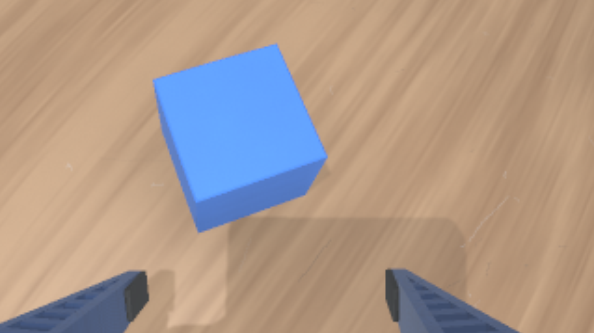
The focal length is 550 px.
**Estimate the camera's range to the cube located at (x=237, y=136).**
0.18 m

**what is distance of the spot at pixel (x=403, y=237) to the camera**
0.22 m

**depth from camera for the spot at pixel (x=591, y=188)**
0.24 m

